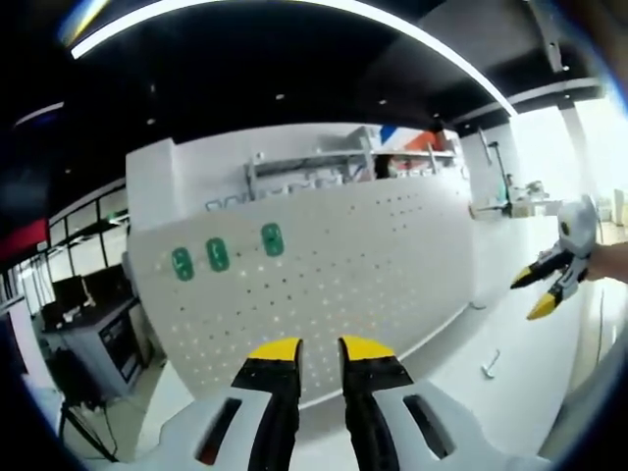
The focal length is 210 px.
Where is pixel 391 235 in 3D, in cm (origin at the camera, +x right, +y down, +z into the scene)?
(12.8, -0.7, 34.7)

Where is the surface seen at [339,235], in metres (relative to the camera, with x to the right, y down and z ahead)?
(0.033, -0.007, 0.311)

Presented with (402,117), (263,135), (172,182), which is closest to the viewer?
(172,182)

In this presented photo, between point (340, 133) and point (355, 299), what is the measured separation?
3.278 m

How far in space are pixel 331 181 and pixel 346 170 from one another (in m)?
0.897

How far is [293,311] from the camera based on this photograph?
289mm

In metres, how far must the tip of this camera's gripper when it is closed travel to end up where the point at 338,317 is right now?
0.207

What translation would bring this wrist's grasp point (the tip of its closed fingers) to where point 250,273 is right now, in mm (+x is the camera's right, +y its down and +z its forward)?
(-86, -6, 143)

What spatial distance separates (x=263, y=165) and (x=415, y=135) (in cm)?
336.7

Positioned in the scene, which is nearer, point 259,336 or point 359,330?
point 259,336

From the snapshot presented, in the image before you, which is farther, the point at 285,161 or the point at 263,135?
the point at 263,135

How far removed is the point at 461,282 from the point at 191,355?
0.608 meters

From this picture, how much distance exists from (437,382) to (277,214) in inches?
15.89

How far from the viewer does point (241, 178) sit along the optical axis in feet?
8.441

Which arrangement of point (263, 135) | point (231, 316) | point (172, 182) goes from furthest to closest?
point (263, 135)
point (172, 182)
point (231, 316)

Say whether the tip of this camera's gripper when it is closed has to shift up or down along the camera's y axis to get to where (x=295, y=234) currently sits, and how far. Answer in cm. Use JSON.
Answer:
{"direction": "up", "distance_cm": 5.8}

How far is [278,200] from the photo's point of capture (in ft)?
0.913

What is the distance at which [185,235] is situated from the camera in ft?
0.771

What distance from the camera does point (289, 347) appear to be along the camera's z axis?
0.091 meters

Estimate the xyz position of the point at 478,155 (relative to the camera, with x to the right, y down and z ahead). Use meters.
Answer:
(3.864, -2.020, 3.586)

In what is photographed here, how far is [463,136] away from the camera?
386.4 cm

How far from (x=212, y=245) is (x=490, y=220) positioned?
1.971 m

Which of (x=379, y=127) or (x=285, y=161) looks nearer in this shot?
(x=285, y=161)

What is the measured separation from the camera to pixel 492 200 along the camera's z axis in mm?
1537

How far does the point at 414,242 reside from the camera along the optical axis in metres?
0.369

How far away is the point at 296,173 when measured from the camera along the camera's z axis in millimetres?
2830

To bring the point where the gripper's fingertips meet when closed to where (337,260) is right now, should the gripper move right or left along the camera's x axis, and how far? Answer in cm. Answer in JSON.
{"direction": "right", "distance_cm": 3.2}
